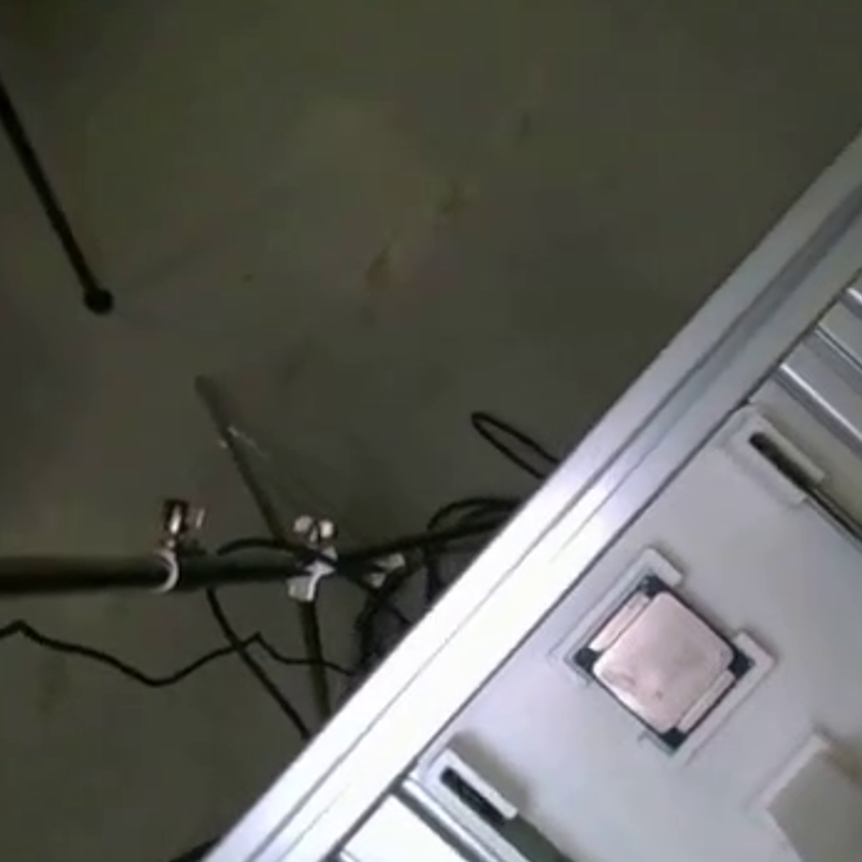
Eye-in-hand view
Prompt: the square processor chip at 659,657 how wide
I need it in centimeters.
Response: 5.1 cm

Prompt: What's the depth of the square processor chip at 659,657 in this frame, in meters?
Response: 0.365 m

